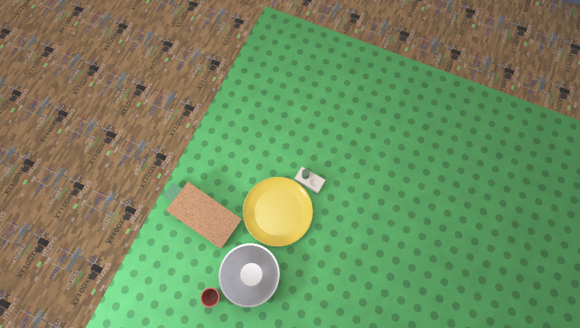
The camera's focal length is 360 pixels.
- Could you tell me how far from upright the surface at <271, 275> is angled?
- 43°
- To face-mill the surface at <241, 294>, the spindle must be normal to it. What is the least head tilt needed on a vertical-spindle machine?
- 46°
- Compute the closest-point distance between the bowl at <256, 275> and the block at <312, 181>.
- 210 mm
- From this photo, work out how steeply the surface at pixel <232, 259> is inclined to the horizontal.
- 50°
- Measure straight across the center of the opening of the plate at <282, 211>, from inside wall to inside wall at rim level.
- 192 mm
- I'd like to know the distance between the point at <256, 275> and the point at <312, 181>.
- 300 mm
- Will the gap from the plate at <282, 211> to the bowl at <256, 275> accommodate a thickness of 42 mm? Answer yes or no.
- no
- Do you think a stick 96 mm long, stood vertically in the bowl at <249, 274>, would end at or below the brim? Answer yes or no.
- no
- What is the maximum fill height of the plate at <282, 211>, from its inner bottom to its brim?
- 16 mm
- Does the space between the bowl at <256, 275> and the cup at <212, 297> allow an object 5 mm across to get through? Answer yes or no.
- yes
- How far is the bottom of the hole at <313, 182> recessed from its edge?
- 6 mm
